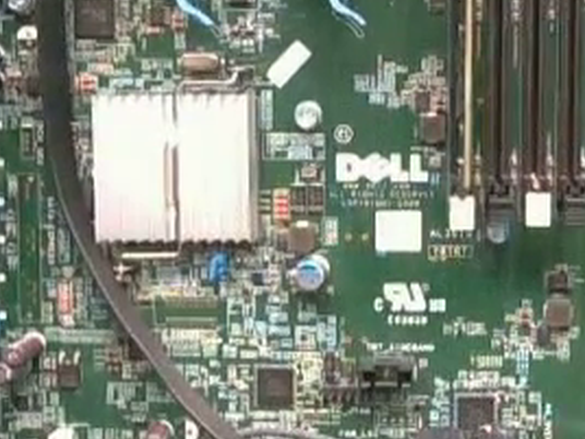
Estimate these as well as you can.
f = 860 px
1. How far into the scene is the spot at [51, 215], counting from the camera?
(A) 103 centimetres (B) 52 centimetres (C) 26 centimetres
C
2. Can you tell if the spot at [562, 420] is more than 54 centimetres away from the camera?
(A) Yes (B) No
B
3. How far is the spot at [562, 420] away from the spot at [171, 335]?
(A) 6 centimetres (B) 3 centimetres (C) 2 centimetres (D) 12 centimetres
D
